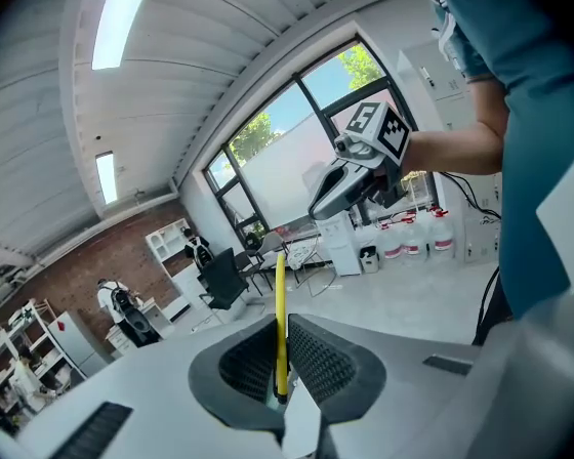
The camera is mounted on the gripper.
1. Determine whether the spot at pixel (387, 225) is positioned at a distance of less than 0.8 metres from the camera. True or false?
False
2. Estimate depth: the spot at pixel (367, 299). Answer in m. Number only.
1.5
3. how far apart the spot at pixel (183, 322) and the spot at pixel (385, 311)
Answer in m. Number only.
3.8
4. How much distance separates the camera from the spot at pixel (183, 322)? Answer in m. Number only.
2.7
